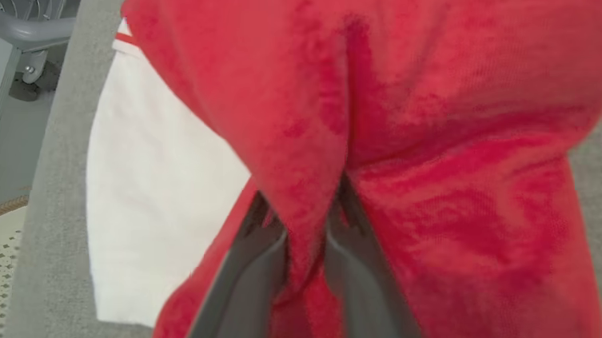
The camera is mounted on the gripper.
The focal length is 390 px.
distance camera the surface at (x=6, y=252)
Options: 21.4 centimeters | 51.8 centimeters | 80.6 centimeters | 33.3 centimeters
51.8 centimeters
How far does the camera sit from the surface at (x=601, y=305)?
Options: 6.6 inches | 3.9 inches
3.9 inches
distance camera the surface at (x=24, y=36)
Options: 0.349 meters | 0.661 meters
0.661 meters
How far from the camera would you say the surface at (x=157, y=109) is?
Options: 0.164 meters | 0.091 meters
0.164 meters
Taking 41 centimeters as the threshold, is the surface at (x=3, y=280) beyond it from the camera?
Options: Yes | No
Yes
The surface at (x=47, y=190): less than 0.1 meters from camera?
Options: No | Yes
No
